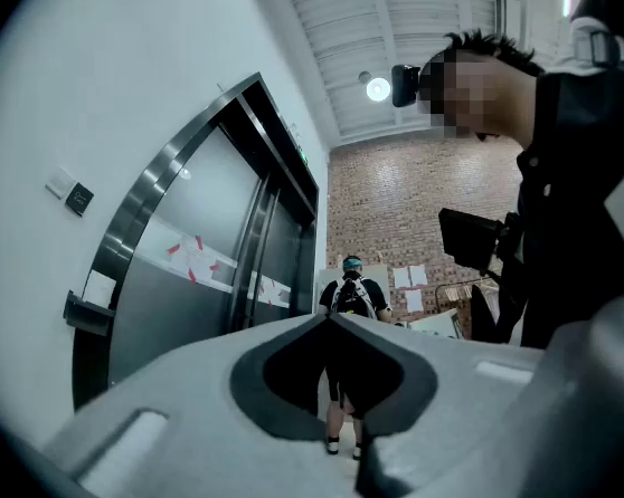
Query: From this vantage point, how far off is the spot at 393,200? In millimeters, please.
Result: Somewhere near 3007 millimeters.
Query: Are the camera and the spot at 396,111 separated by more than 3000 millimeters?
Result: yes
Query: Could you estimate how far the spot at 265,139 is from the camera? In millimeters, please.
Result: 1456 millimeters.
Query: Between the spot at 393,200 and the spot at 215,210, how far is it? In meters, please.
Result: About 3.037 meters.
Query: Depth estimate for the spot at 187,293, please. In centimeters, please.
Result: I'd say 90.8 centimeters.
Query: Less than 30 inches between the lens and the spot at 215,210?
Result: no
